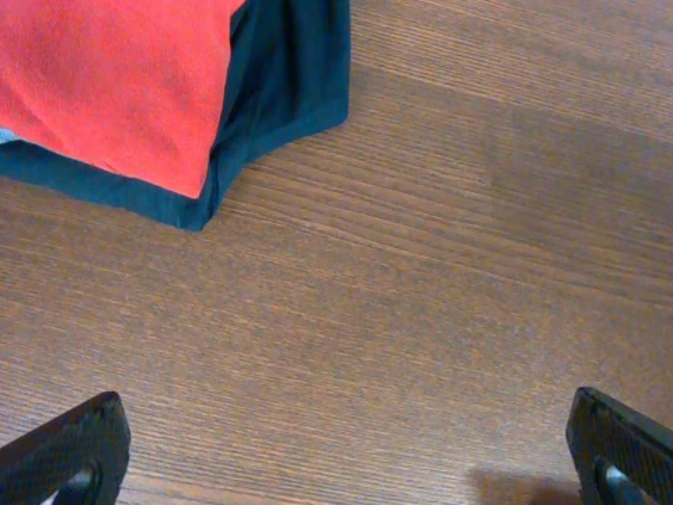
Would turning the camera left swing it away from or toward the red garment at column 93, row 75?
toward

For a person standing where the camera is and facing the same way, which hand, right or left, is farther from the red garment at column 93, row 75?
right

